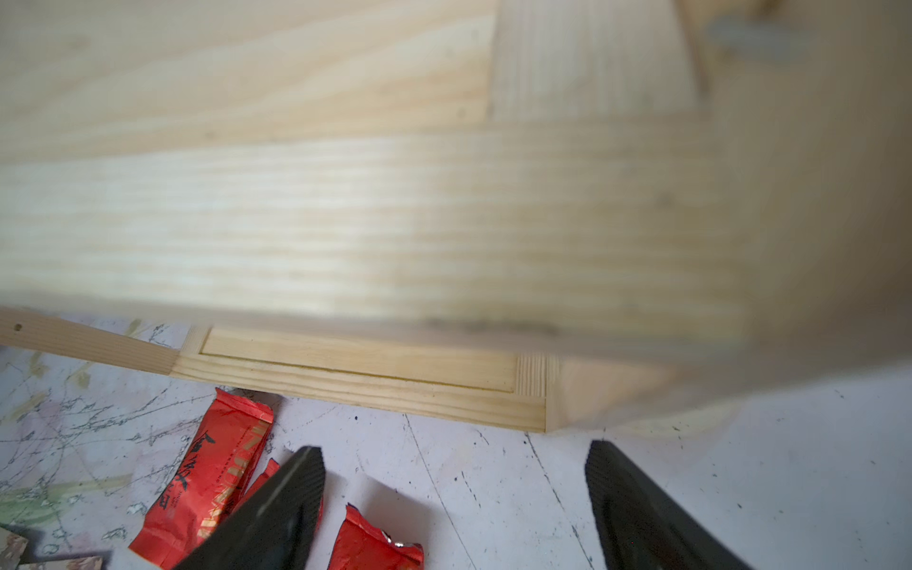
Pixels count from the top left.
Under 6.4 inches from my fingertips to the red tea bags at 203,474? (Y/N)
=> N
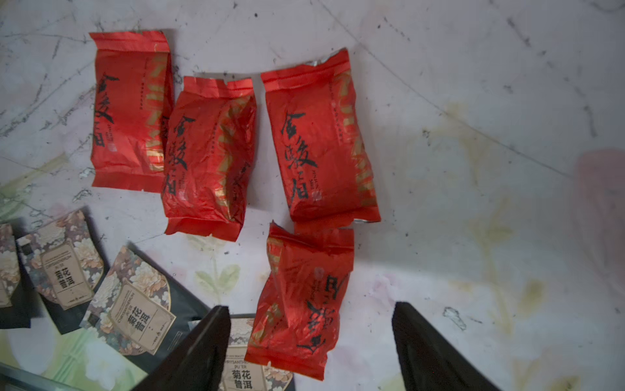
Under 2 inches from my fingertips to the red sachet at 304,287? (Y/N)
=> Y
